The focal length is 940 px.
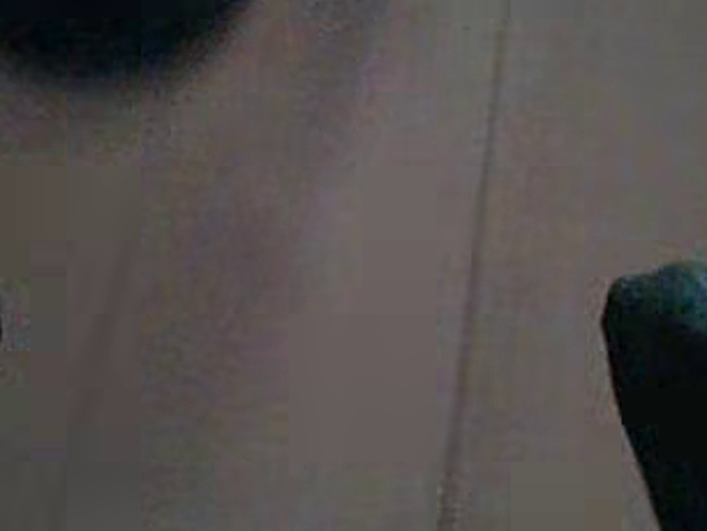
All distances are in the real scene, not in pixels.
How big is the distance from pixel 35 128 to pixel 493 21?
0.42m

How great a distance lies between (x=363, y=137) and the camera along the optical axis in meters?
0.81

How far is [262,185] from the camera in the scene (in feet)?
2.63

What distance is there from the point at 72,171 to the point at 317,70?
0.768 feet

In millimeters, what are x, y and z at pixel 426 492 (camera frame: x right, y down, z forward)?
(54, 170, 708)

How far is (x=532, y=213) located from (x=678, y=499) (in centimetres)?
70.5

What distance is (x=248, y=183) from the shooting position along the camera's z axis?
0.80m

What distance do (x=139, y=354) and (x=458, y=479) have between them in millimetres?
272

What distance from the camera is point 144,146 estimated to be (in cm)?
81.7

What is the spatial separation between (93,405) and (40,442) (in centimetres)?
5.0

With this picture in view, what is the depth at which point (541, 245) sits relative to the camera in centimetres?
77.2

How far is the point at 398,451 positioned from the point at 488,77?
33.1cm

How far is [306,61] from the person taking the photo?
0.83 meters

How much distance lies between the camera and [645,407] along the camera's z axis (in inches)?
3.72

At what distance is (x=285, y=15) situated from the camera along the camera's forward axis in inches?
33.48

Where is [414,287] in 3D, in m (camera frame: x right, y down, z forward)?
(0.049, 0.018, 0.766)

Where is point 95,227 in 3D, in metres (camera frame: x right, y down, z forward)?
(-0.222, -0.033, 0.796)

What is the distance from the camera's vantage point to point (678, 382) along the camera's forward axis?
8.8cm
